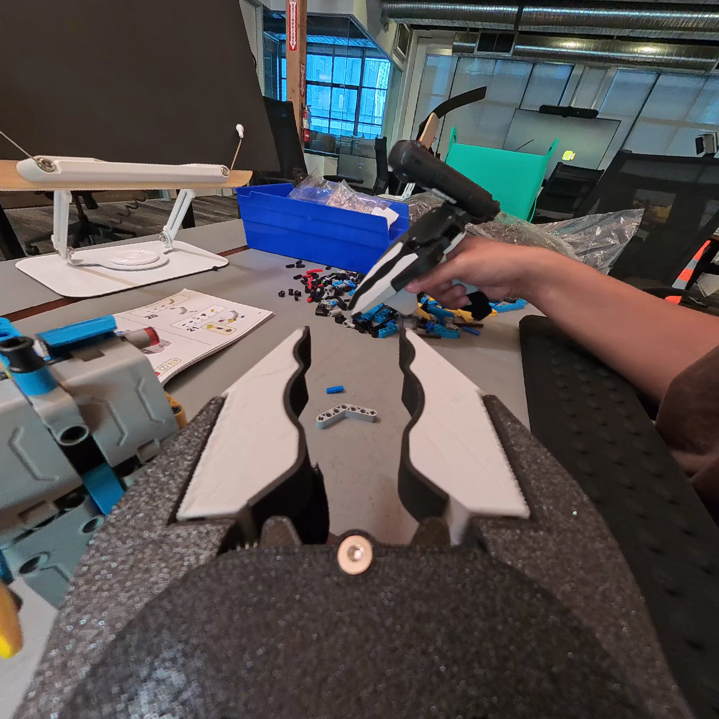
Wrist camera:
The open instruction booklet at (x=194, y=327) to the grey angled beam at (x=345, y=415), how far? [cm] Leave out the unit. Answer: 19.8
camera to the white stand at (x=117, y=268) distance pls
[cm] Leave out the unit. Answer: 41.9
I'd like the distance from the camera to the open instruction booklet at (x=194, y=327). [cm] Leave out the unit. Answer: 32.4
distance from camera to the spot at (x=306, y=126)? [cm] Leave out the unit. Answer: 391.1
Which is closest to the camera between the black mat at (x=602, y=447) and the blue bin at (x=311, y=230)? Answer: black mat
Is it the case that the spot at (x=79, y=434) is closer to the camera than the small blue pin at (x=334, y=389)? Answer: Yes.
